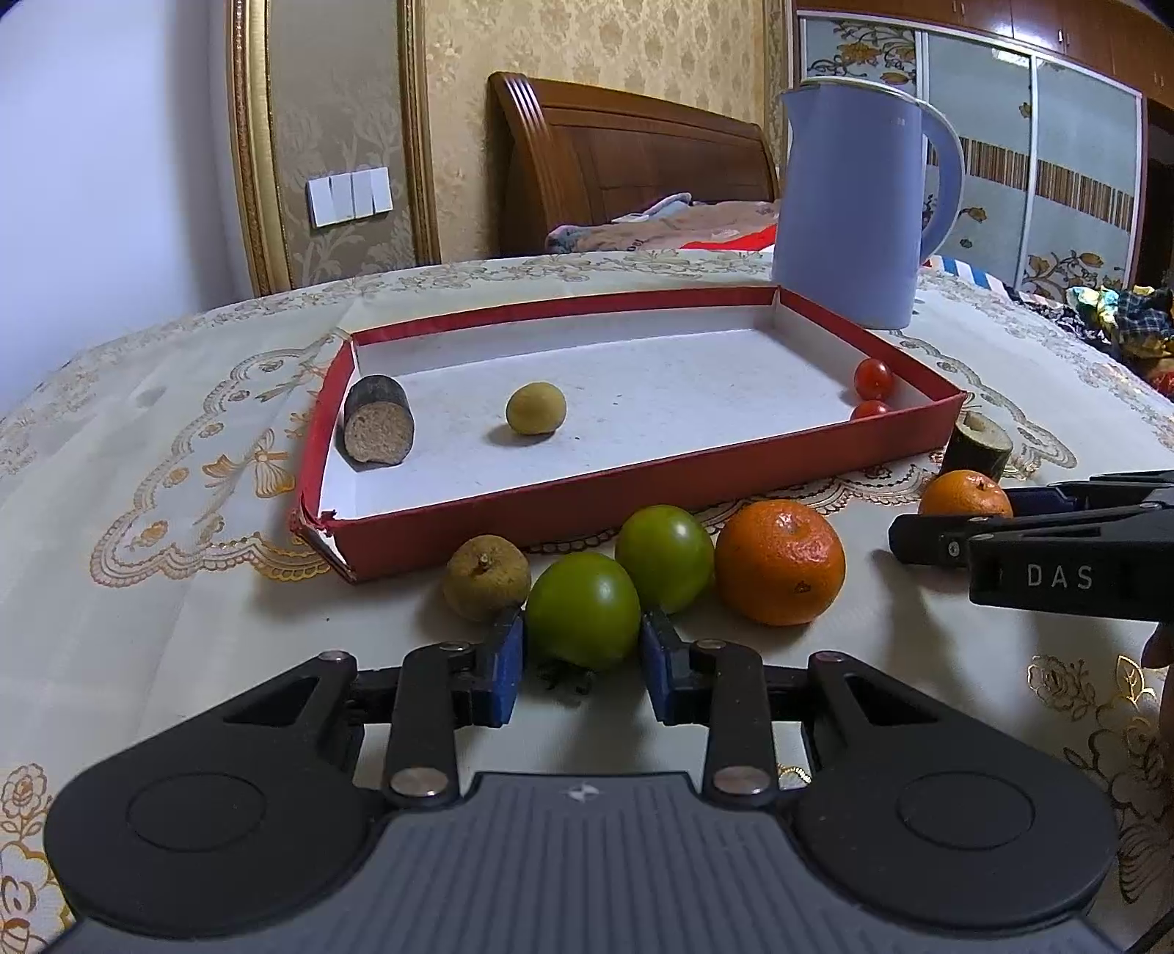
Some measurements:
A shout from the camera bounces off each object. Which of the yellow-green longan located at x=537, y=408 or the brown longan located at x=486, y=577 sends its echo back quicker? the brown longan
Scanning the photo bottom row first and moving up, which gets encountered earlier, the yellow-green longan located at x=537, y=408 or the orange located at x=781, y=563? the orange
Of the statements the tall blue kettle is nearer or the orange located at x=781, y=563 is nearer, regarding closeness to the lens, which one holds? the orange is nearer
Sorting detections by x descending, would the tall blue kettle come before or after an object sitting exactly at the image centre? before
If a background remover erased everything farther away than the nearer of the brown longan located at x=486, y=577 and the tall blue kettle, would the brown longan located at x=486, y=577 survive? yes
In standard pixel coordinates, does the tall blue kettle have a smaller x-coordinate than the yellow-green longan located at x=537, y=408? no
